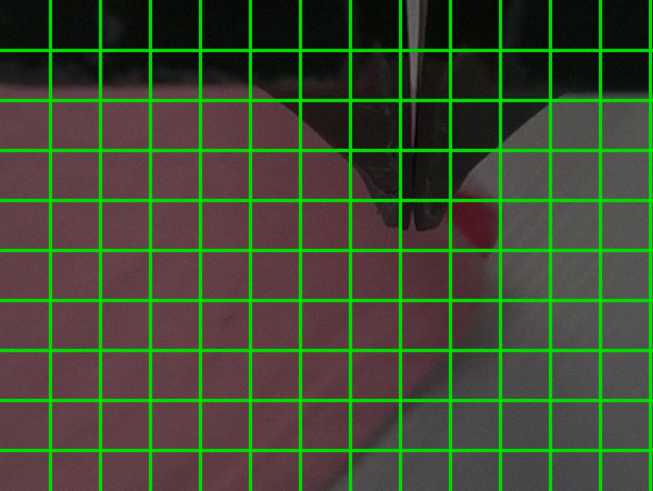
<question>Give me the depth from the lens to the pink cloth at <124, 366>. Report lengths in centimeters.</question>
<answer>roughly 21.3 cm</answer>
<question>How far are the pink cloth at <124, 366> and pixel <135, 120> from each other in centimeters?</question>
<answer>roughly 8.3 cm</answer>
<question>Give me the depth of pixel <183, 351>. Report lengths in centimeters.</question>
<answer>roughly 21.3 cm</answer>
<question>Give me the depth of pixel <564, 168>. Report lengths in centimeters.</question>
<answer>roughly 21.9 cm</answer>
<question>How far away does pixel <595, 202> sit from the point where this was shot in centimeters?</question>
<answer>roughly 21.5 cm</answer>
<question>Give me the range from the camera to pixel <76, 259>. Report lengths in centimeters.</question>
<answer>roughly 22.8 cm</answer>
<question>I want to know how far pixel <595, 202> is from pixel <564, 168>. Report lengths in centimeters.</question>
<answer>roughly 1.5 cm</answer>
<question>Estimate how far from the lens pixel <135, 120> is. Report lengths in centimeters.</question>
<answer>roughly 24.3 cm</answer>
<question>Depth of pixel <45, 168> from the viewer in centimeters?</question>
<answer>roughly 24.1 cm</answer>
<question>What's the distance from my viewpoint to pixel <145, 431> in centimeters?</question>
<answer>roughly 20.6 cm</answer>
